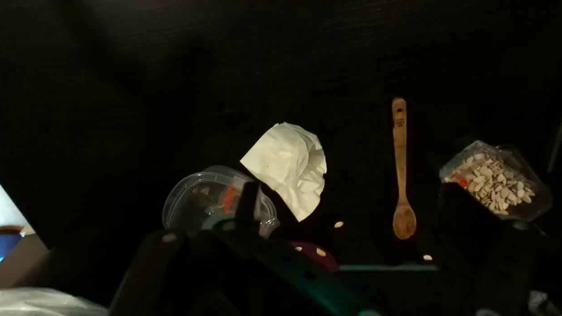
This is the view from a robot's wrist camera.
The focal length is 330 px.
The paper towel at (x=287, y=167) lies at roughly 576 millimetres from the camera.
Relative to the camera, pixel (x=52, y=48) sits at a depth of 477 millimetres.
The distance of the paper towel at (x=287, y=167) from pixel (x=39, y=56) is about 405 millimetres.
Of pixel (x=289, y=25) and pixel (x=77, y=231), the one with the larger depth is pixel (x=77, y=231).
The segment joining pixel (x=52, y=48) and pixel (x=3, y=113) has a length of 145 millimetres.
